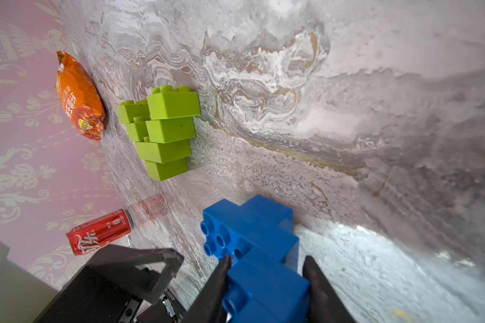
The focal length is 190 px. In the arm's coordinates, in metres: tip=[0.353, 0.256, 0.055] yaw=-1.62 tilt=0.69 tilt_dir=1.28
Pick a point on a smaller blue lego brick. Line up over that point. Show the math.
Smaller blue lego brick: pixel (261, 281)
Where the gripper would land: (306, 224)
Gap right in the picture: about 0.008 m, ignoring height (the point only appears left of the landing spot because of the viewpoint)
Gap up in the picture: about 0.010 m, ignoring height (the point only appears below the landing spot because of the viewpoint)
Picture right, in the arm's axes = (cos(yaw), sin(yaw)) = (cos(-1.62), sin(-1.62)) = (-0.049, -0.999)
Picture up, in the arm's axes = (-sin(yaw), cos(yaw)) = (0.999, -0.049)
Move = gap right * picture right + gap up * picture up = 0.008 * (-0.049, -0.999) + 0.010 * (0.999, -0.049) = (0.010, -0.008) m
Goal = tip + move = (0.353, 0.256) + (0.010, -0.008) = (0.363, 0.248) m
Distance to move = sqrt(0.010^2 + (-0.008)^2) = 0.013 m
Lined up already (within 0.02 m)? 0.013 < 0.02, so yes
